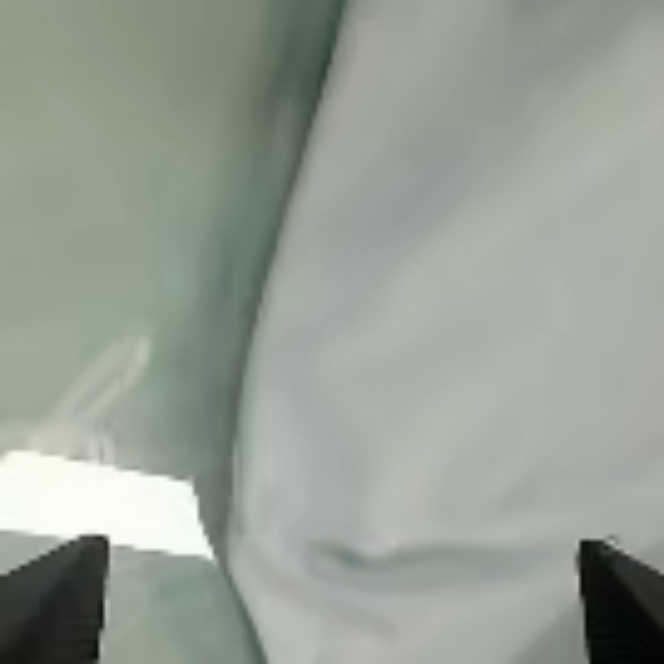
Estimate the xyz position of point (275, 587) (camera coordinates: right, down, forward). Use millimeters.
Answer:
(-14, 65, 300)

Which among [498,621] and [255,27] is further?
[498,621]

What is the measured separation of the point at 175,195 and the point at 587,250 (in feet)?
0.36

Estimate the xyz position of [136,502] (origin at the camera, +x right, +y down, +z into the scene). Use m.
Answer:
(-0.044, 0.038, 0.267)

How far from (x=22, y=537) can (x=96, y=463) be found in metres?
0.02

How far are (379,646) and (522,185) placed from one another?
0.459 ft

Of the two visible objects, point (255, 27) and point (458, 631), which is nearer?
point (255, 27)

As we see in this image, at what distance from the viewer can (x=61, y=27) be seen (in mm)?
209

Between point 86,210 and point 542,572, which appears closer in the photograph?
point 86,210

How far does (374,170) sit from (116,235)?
5.7 centimetres

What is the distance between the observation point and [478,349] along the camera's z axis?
29.2cm

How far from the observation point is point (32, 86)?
0.21 m

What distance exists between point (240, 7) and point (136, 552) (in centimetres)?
12.6

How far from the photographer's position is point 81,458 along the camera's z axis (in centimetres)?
25.4

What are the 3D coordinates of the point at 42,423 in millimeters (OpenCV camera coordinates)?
(-60, 19, 246)

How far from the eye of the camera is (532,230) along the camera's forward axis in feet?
0.92

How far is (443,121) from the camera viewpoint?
0.25 metres

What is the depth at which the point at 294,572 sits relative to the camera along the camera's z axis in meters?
0.30

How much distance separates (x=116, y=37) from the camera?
0.701ft

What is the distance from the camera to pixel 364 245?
10.23 inches

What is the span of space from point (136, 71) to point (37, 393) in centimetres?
6.8
